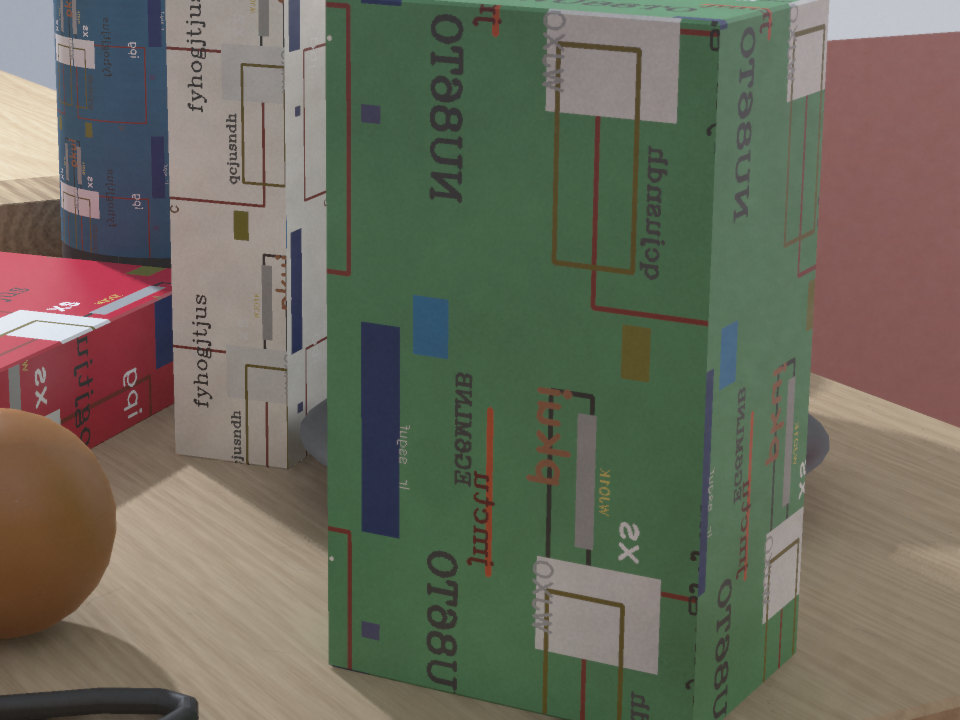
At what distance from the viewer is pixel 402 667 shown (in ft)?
1.817

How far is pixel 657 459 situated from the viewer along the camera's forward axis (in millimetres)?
508

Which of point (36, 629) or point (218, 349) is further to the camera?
point (218, 349)

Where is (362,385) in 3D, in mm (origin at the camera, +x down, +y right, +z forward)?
(6, -27, 541)

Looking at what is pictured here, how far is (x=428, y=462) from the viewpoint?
0.537m

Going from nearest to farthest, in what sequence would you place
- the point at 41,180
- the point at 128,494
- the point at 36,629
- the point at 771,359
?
the point at 771,359 → the point at 36,629 → the point at 128,494 → the point at 41,180

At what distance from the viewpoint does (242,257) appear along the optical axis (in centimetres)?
70.1

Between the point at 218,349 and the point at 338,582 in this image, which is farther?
the point at 218,349

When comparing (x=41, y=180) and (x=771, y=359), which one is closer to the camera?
(x=771, y=359)

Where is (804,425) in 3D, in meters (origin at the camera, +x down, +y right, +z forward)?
(0.016, 0.078, 0.558)

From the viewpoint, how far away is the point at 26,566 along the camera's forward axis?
55.2 centimetres

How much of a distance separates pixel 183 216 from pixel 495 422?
0.210 metres

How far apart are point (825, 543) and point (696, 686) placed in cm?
14.8

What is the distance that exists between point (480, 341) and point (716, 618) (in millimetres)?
82

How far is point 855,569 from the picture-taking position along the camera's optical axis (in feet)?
2.084

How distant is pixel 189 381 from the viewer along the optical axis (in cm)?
71.8

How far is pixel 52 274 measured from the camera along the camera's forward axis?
79.4cm

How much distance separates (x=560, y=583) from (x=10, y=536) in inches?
5.16

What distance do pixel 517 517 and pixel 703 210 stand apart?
0.284 ft

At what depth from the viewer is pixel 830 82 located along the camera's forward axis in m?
5.771

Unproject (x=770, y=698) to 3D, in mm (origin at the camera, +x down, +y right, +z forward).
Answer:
(80, 68, 549)

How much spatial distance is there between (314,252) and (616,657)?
0.752 ft

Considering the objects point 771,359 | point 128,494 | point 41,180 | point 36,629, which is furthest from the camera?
point 41,180
